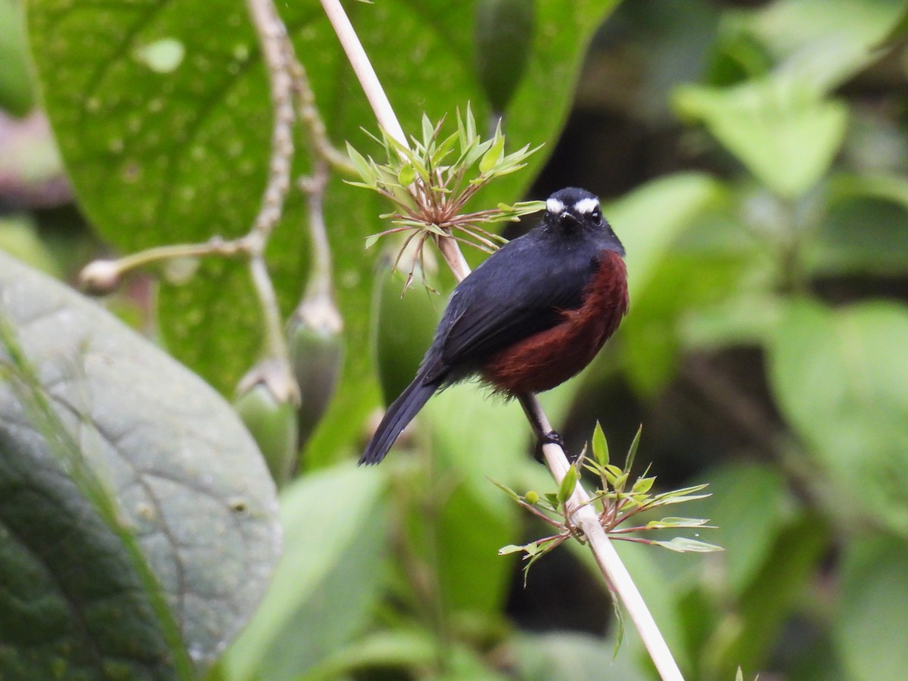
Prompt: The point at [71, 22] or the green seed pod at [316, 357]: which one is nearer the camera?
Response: green seed pod at [316, 357]

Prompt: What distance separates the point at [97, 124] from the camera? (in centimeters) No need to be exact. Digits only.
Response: 72

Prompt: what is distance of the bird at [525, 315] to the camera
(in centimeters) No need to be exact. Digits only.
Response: 59

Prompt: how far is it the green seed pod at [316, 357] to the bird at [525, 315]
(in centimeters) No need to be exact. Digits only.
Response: 7

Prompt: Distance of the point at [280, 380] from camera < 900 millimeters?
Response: yes

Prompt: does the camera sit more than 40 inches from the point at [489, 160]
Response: no

